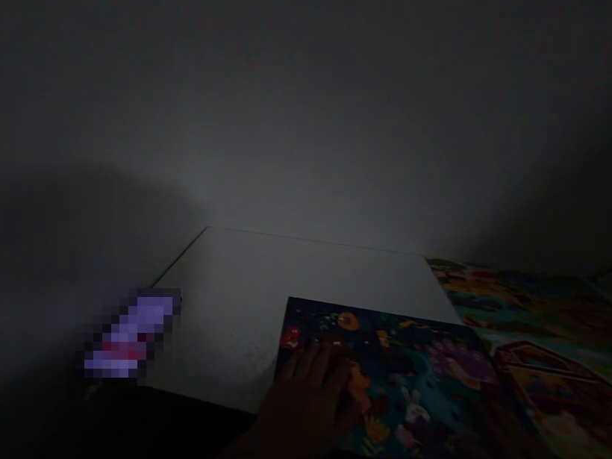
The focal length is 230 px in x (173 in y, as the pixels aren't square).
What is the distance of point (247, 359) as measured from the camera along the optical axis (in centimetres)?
31.1

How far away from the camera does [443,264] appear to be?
0.636m

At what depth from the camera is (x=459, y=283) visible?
0.572 m

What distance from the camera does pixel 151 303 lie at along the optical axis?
33.3 centimetres

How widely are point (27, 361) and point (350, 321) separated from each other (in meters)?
0.646

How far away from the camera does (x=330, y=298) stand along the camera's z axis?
1.477ft

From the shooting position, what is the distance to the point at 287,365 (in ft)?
1.009

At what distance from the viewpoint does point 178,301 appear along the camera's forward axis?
14.51 inches

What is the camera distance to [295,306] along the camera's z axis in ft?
1.368

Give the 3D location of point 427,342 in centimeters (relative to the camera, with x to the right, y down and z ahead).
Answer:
(18.7, 24.0, 40.5)

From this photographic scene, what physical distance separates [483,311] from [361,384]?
31.9 centimetres

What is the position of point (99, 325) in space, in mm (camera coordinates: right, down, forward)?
(-351, 220, 323)

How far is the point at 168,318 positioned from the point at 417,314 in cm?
44.4

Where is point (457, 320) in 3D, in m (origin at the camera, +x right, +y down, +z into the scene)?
(0.261, 0.217, 0.466)

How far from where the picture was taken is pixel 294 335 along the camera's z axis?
1.184ft
